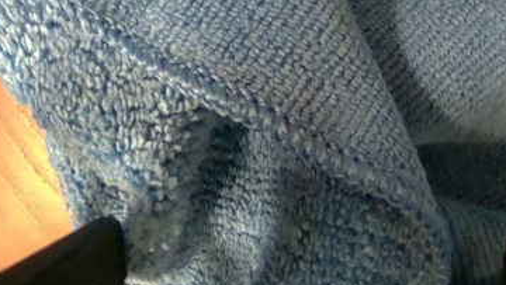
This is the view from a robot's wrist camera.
Q: Up or down, and how much, to bring the fingers in line with the cloth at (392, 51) in the wrist camera picture?
1) 3.6 cm down
2) 3.6 cm up
A: 2
Q: Along the approach vector, what's the offset from the TCP to the cloth?
1) 2.9 cm
2) 1.8 cm
A: 1
Q: Sideways distance, fingertips to the cloth?
A: 1.9 cm to the right.
